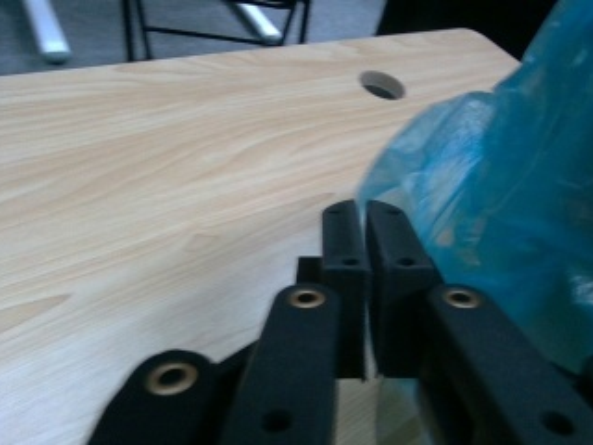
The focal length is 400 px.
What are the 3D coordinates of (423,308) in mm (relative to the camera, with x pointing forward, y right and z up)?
(73, 23, -16)

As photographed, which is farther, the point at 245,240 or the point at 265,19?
the point at 265,19

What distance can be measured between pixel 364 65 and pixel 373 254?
378 mm

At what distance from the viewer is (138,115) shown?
1.008ft

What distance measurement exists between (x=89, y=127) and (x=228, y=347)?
7.42 inches

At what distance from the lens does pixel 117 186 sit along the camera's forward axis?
26.4 centimetres

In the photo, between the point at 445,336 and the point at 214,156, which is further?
the point at 214,156

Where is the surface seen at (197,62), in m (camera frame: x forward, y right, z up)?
(0.365, -0.088, 0.143)

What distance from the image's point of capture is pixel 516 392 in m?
0.05

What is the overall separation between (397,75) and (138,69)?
255mm

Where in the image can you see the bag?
[569, 186]

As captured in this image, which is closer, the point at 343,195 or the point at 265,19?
the point at 343,195

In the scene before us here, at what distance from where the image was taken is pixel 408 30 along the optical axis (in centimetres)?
136.7

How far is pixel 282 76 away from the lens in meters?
0.38

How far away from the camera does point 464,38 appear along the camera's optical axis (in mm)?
524

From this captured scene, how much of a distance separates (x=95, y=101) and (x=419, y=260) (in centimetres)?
30.3

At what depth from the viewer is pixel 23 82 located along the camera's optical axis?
0.30 m

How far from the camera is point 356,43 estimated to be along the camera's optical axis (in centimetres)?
45.1
